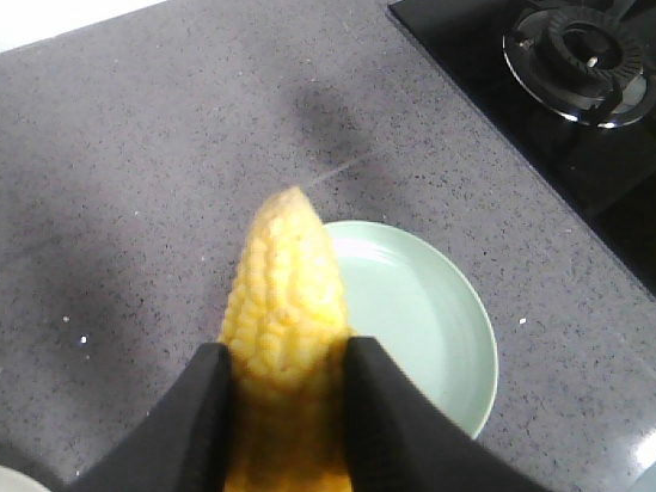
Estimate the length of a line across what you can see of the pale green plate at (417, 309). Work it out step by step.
Real size ≈ 17.3 cm
Edge pixels: (326, 225), (496, 382)
Size in the image = √((496 - 326)² + (382 - 225)²) = 231 px
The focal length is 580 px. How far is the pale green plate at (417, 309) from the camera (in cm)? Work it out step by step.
Distance = focal length × real size / size in the image = 580 × 17.3 / 231 = 43.4 cm
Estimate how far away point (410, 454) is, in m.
0.076
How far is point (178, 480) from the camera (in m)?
0.070
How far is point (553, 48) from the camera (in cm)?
60.1
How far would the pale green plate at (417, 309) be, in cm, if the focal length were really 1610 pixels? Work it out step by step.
Distance = focal length × real size / size in the image = 1610 × 17.3 / 231 = 120.6 cm
